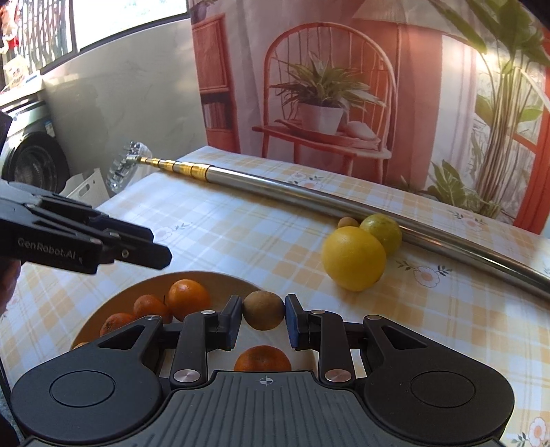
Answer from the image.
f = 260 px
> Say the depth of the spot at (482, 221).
Roughly 29.9 cm.
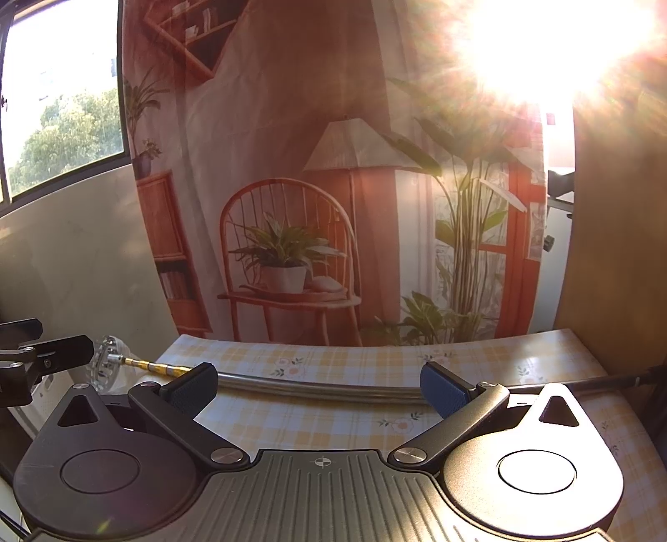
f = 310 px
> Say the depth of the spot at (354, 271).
Roughly 83.6 cm.
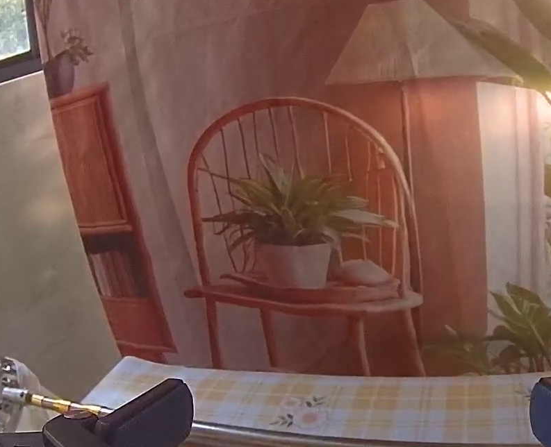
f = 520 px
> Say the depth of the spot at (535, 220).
Roughly 70.7 cm.
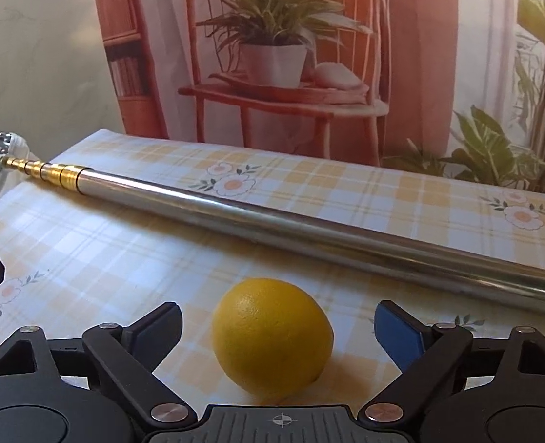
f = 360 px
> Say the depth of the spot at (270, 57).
Roughly 63.4 cm.
